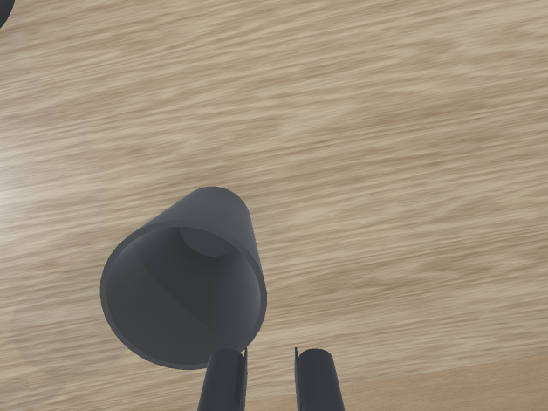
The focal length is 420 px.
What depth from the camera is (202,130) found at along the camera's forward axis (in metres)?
0.279

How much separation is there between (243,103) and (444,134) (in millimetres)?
134

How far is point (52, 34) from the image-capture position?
262 millimetres

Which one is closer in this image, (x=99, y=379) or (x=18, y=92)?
(x=18, y=92)

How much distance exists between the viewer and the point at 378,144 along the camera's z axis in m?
0.284

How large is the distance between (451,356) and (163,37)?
31.0 cm

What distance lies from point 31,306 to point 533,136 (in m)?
0.375

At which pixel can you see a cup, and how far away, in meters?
(187,282), 0.263 meters

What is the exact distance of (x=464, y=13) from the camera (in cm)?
26.2

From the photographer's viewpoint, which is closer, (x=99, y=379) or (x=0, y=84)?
(x=0, y=84)

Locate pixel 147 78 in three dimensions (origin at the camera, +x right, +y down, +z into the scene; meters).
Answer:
(-0.080, -0.081, 0.270)

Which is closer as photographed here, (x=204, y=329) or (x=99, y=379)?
(x=204, y=329)

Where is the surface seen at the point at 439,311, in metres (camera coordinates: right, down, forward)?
(0.124, 0.080, 0.319)

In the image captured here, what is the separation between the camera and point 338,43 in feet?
0.872

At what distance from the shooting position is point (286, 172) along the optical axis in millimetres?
288

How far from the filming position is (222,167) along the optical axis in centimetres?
28.7

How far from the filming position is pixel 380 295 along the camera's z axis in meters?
0.315

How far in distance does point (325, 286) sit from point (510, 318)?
0.144 meters
